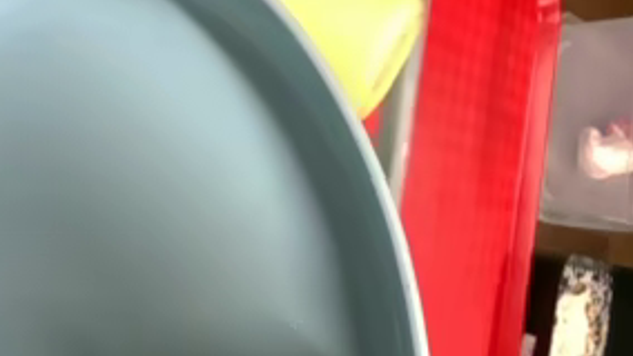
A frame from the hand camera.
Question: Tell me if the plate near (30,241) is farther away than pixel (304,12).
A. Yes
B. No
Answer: B

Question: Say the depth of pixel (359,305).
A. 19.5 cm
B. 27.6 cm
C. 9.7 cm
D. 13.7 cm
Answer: C

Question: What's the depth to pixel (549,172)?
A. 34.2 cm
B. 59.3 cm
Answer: B

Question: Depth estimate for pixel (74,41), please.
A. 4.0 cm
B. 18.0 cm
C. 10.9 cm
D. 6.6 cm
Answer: C

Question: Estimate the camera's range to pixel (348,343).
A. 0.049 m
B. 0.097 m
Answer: B

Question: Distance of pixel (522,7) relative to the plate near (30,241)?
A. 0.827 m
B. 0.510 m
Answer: B

